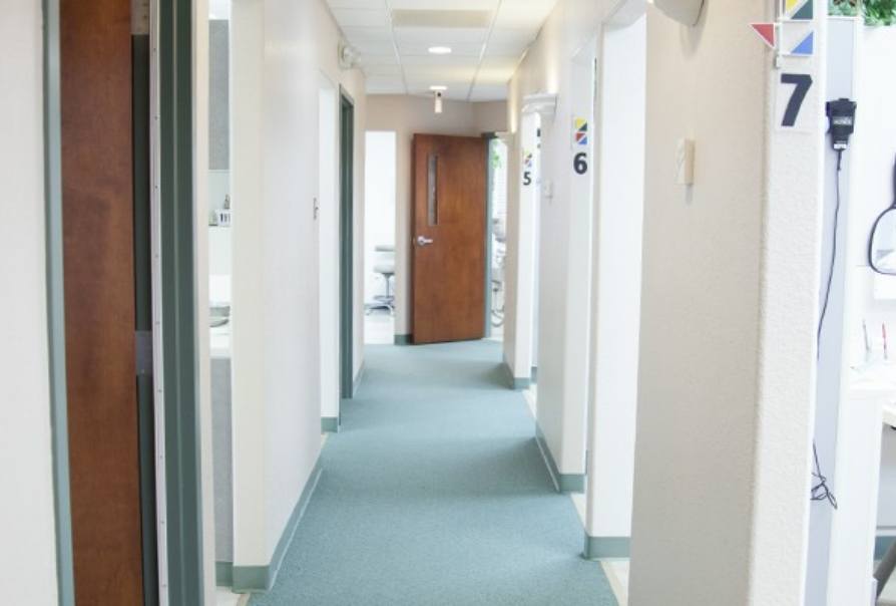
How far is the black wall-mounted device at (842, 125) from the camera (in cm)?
181.9
